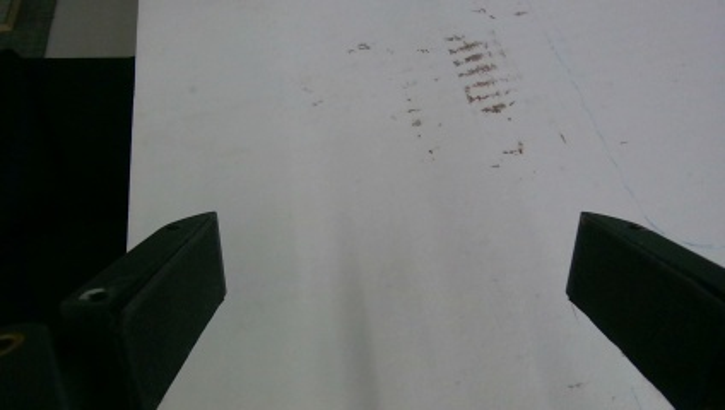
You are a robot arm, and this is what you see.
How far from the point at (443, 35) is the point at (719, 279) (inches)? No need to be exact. Somewhere around 10 in.
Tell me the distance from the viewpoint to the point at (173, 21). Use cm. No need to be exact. Approximately 28 cm.
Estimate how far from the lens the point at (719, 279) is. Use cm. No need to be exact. It's roughly 6 cm from the lens.
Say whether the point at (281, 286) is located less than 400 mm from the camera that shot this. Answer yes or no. yes
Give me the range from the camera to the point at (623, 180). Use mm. 227 mm.
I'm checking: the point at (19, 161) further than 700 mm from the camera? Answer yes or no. no
